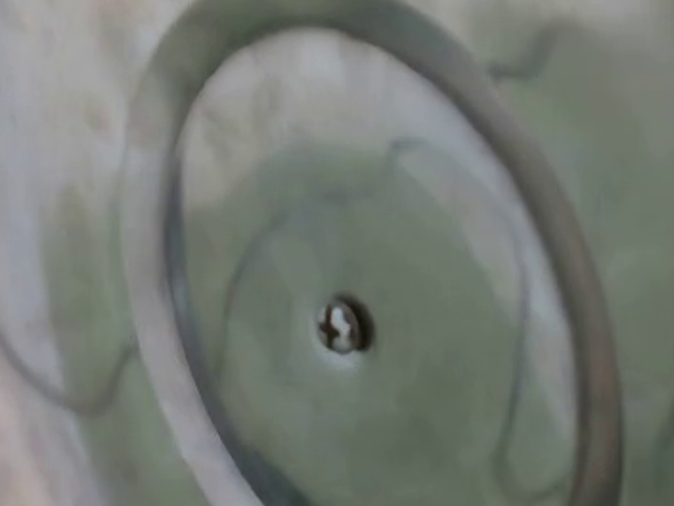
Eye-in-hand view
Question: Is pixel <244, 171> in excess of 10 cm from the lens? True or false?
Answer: True

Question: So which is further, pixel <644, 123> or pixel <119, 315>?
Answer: pixel <119, 315>

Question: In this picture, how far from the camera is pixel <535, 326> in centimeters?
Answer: 15.7

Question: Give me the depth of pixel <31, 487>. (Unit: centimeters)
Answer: 21.1

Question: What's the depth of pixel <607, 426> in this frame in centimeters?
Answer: 14.8

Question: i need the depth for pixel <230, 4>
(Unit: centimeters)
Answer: 17.9

